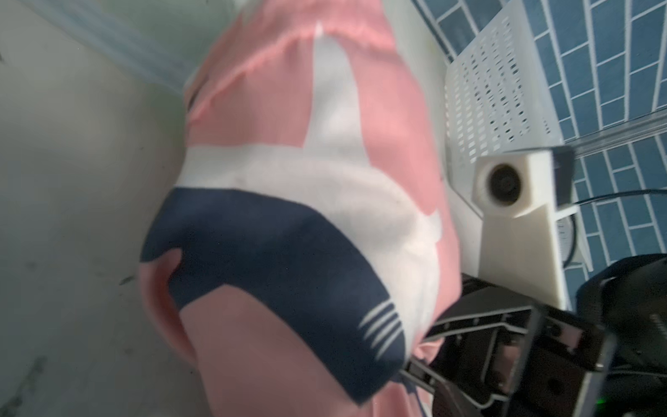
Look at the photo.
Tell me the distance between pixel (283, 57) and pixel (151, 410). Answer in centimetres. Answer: About 11.6 centimetres.
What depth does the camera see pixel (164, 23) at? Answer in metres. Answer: Depth: 0.135 metres.
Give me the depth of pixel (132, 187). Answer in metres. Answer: 0.112 metres from the camera.
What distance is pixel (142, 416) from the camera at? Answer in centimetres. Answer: Its depth is about 9.7 centimetres.
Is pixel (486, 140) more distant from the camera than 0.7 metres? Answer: no
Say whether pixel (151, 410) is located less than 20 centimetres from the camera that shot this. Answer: yes
